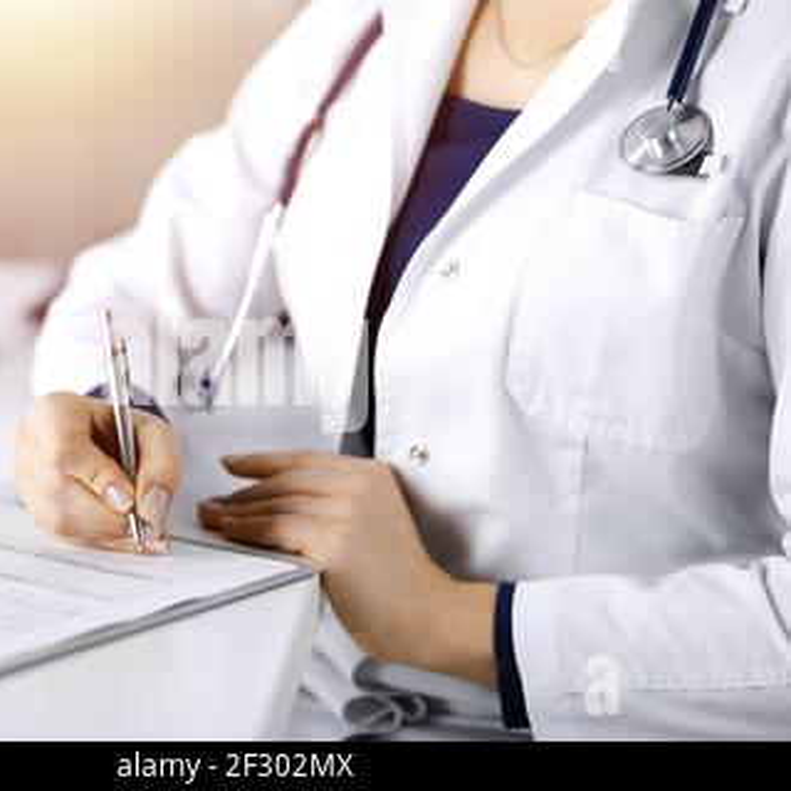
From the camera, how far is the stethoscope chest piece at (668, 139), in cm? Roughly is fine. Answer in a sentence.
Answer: Looking through the camera, the stethoscope chest piece at (668, 139) is about 132 cm away.
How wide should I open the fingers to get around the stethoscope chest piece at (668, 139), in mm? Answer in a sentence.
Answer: A grasp on the stethoscope chest piece at (668, 139) requires a jaw opening of about 36 mm.
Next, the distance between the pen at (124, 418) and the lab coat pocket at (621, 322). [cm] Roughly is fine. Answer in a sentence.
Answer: In the real scene, the pen at (124, 418) and the lab coat pocket at (621, 322) are separated by 27 cm, point to point.
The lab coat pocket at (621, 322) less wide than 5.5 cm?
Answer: No
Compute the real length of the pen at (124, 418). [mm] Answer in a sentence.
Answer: At full length, the pen at (124, 418) measures close to 129 mm.
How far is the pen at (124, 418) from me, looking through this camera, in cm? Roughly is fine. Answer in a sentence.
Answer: In camera coordinates, the pen at (124, 418) has a depth of 132 cm.
